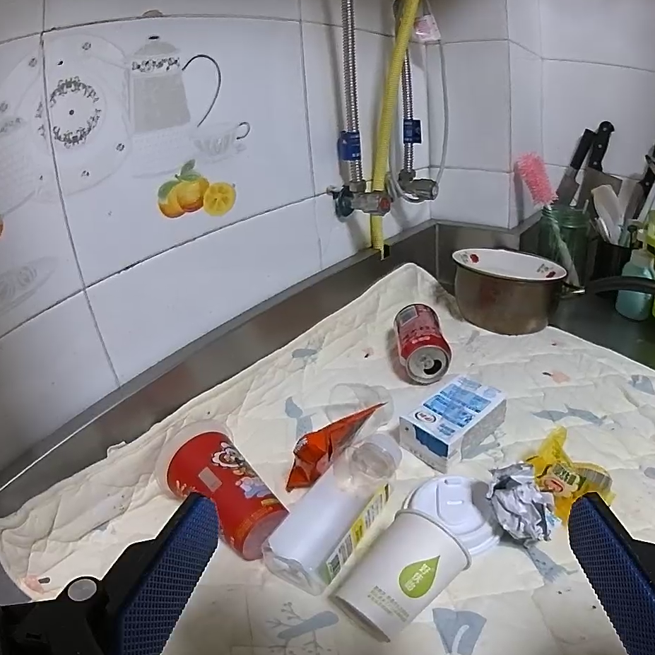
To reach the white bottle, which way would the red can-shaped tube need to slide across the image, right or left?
Right
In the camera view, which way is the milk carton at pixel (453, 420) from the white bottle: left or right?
Right
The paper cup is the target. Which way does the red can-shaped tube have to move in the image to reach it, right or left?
Right
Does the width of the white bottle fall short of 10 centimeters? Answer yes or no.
Yes
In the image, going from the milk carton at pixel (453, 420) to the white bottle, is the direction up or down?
Down
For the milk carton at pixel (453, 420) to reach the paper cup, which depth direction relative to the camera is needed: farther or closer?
Closer
